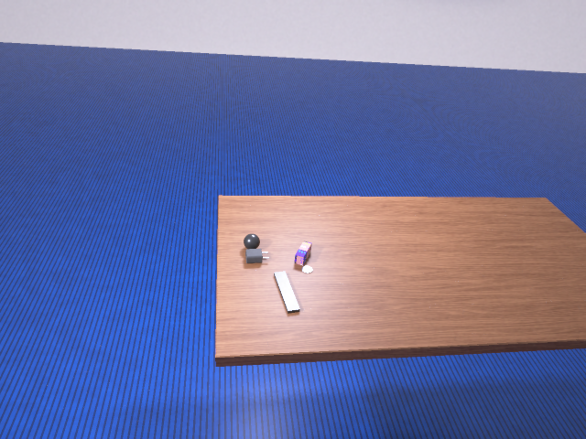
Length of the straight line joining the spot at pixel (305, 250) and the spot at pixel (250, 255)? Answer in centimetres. 13 cm
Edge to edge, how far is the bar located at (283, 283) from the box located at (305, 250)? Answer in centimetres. 5 cm
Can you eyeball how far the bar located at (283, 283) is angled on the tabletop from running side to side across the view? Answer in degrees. 74°
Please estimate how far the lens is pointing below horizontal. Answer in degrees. 34°
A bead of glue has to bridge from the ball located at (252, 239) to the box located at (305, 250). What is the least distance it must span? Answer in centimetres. 9 cm
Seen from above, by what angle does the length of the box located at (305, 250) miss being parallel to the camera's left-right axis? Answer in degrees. 70°
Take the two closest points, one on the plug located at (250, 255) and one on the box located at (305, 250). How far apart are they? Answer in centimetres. 6 cm
